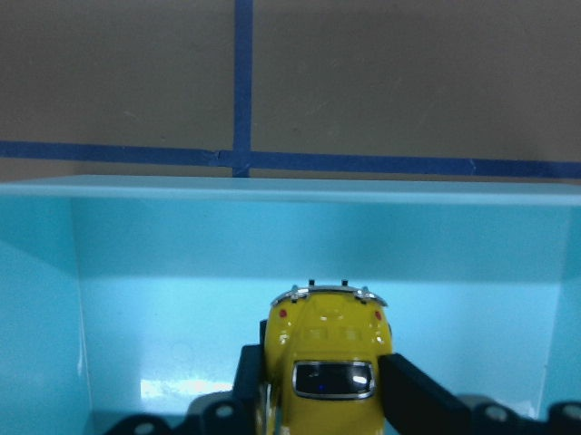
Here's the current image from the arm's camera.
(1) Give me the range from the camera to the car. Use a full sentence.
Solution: The distance between the camera and the car comes out to 13.3 centimetres.
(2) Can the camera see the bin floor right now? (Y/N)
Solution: Y
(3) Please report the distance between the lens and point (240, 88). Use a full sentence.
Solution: The camera sees point (240, 88) at a depth of 23.1 centimetres.
